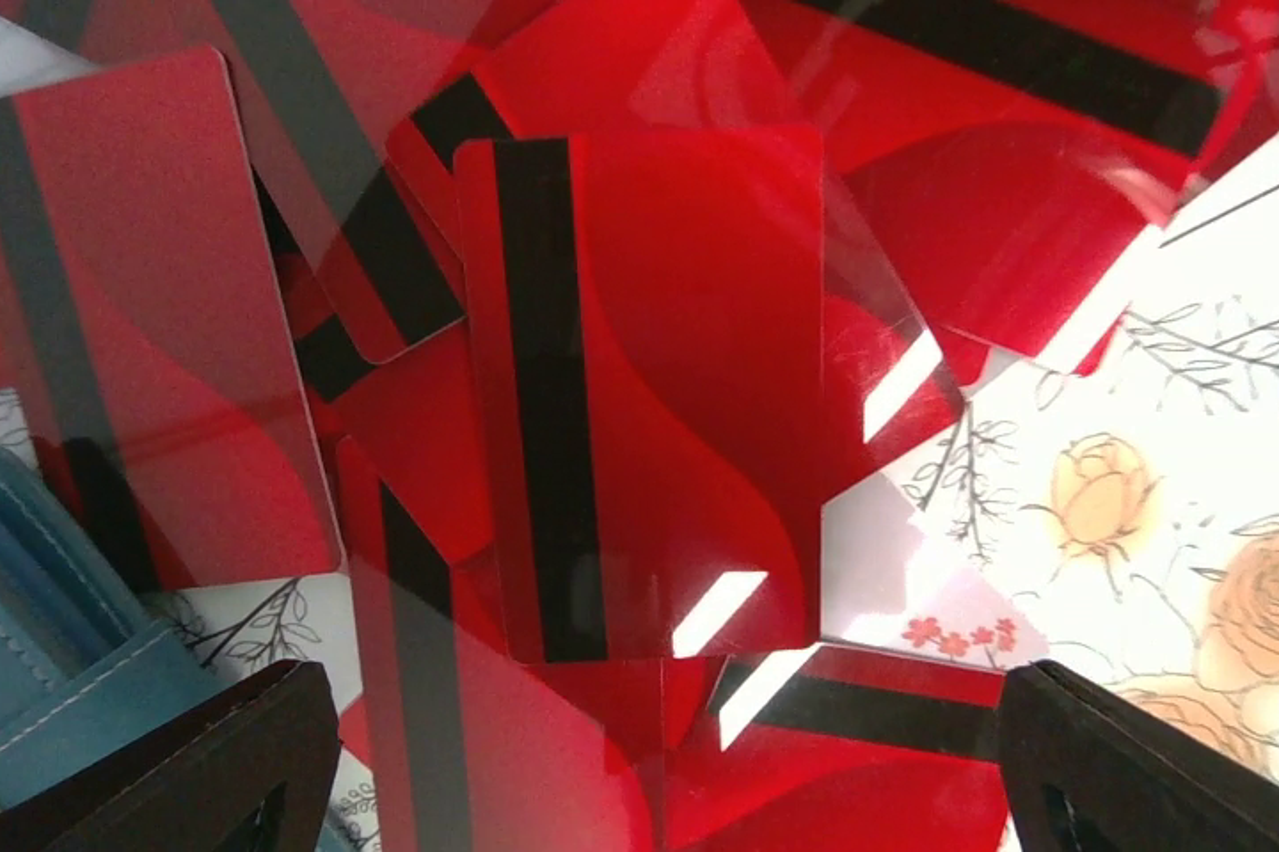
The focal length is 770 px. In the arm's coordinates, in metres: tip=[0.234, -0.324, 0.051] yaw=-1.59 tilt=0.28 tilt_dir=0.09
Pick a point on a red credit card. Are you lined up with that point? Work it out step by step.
Red credit card: pixel (848, 732)
Going straight down, the gripper lands at: (676, 593)
Offset right in the image ≈ 0.031 m
Offset up in the image ≈ -0.028 m
Image right, in the arm's axes = (cos(yaw), sin(yaw)) = (cos(-1.59), sin(-1.59)) = (-0.019, -1.000)
Image up, in the arm's axes = (-sin(yaw), cos(yaw)) = (1.000, -0.019)
Move = offset right × image right + offset up × image up = 0.031 × (-0.019, -1.000) + (-0.028) × (1.000, -0.019) = (-0.029, -0.030) m
Target = tip + move = (0.234, -0.324) + (-0.029, -0.030) = (0.205, -0.354) m
Distance to move = √((-0.029)² + (-0.030)²) = 0.042 m
Lined up (within 0.02 m)? 0.042 ≥ 0.02, so no
